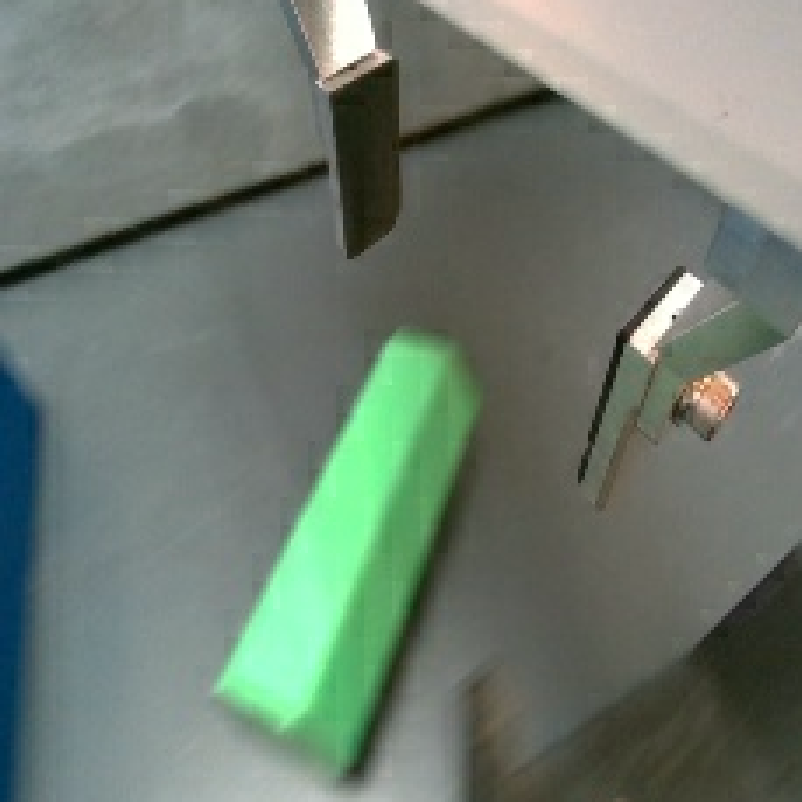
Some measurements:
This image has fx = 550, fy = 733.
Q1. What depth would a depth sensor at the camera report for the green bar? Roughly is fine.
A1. roughly 135 mm

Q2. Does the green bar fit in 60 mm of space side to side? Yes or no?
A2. yes

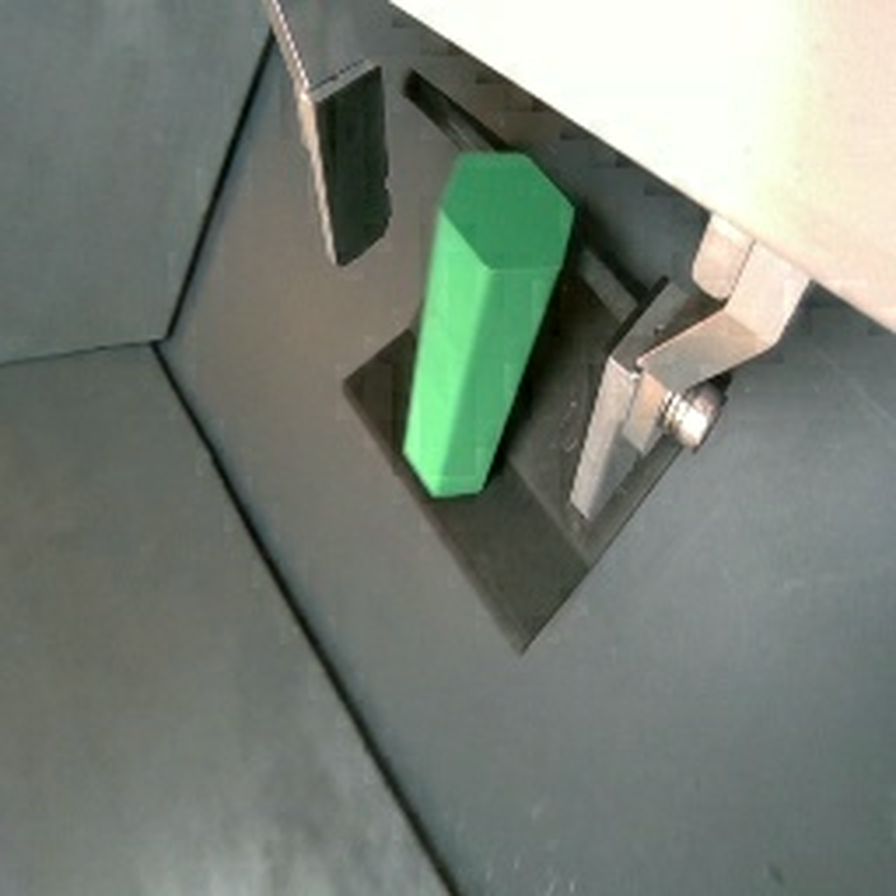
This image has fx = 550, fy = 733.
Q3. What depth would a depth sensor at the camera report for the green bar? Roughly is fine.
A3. roughly 152 mm

